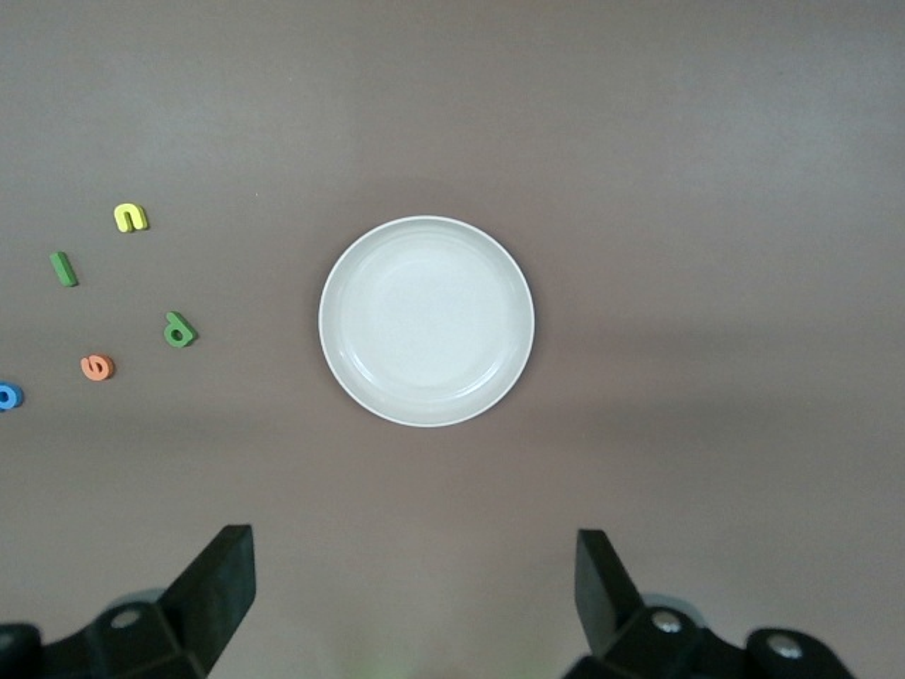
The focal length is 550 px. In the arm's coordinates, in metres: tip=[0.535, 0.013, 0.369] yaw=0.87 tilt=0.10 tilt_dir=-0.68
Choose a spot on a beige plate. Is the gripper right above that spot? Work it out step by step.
Beige plate: at (427, 321)
Spot straight below the gripper: (439, 322)
Offset right in the image ≈ -0.012 m
Offset up in the image ≈ 0.002 m
Image right, in the arm's axes = (cos(yaw), sin(yaw)) = (cos(0.87), sin(0.87)) = (0.645, 0.764)
Image up, in the arm's axes = (-sin(yaw), cos(yaw)) = (-0.764, 0.645)
Move = offset right * image right + offset up * image up = -0.012 * (0.645, 0.764) + 0.002 * (-0.764, 0.645) = (-0.009, -0.008) m
Goal = tip + move = (0.535, 0.013) + (-0.009, -0.008) = (0.526, 0.005) m
Length of the move = sqrt((-0.009)^2 + (-0.008)^2) = 0.012 m
Lined up (within 0.02 m)? 0.012 < 0.02, so yes
